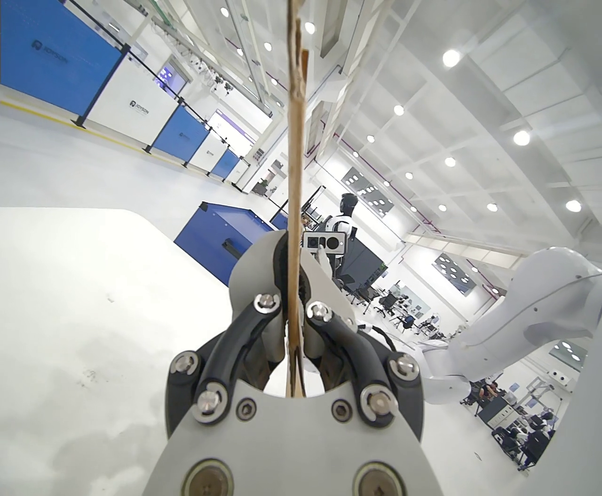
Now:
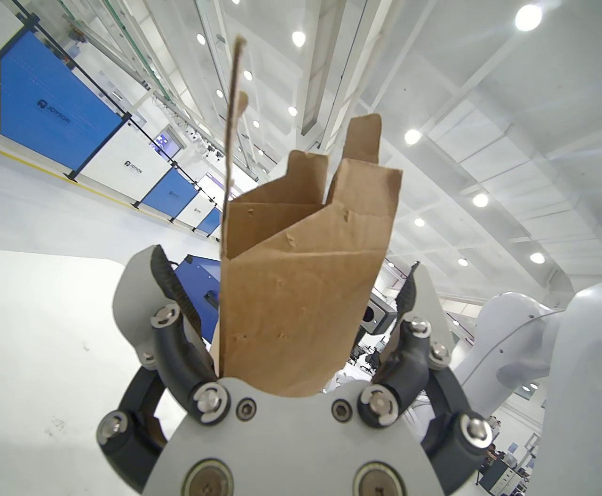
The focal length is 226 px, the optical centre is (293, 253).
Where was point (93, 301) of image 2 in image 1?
[112, 253]
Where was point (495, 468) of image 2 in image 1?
[495, 404]
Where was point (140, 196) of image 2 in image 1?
[151, 140]
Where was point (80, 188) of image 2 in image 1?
[89, 135]
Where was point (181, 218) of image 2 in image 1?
[194, 162]
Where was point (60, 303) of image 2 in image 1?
[79, 257]
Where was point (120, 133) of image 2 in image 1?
[121, 69]
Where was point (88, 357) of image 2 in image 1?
[113, 308]
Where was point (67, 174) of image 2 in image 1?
[75, 121]
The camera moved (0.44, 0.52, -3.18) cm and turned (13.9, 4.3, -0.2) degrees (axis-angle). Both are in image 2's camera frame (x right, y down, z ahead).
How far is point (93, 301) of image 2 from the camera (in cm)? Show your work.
Match in image 1: (112, 253)
Lens distortion: too large to triangulate
Depth ≈ 42.3 cm
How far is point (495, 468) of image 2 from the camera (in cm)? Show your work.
Match in image 1: (495, 404)
Lens distortion: too large to triangulate
Depth ≈ 387.4 cm
